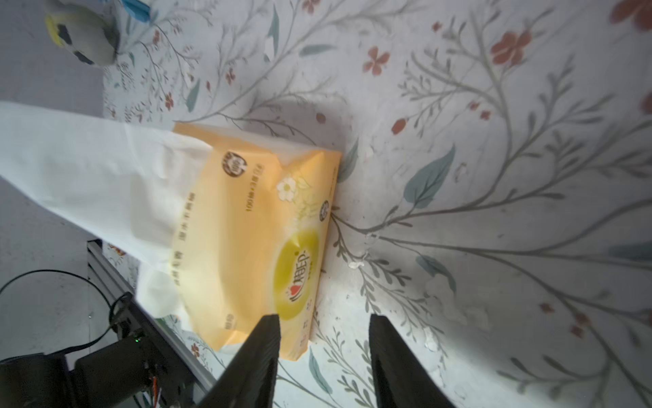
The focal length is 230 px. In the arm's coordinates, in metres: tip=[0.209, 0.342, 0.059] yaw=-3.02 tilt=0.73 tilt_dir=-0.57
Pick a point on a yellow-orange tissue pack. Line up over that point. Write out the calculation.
Yellow-orange tissue pack: at (250, 237)
Going straight down, the gripper lands at: (369, 292)
Error right in the image ≈ -0.037 m
Error up in the image ≈ 0.034 m
Image right, in the arm's axes = (cos(yaw), sin(yaw)) = (cos(-3.02), sin(-3.02)) = (-0.993, -0.121)
Image up, in the arm's axes = (-sin(yaw), cos(yaw)) = (0.121, -0.993)
Move = error right × image right + error up × image up = -0.037 × (-0.993, -0.121) + 0.034 × (0.121, -0.993) = (0.041, -0.029) m
Target = tip + move = (0.209, 0.342) + (0.041, -0.029) = (0.250, 0.313) m
Distance to move = √(0.041² + (-0.029)²) = 0.050 m
Lined up before moving (within 0.02 m)? 0.050 ≥ 0.02, so no
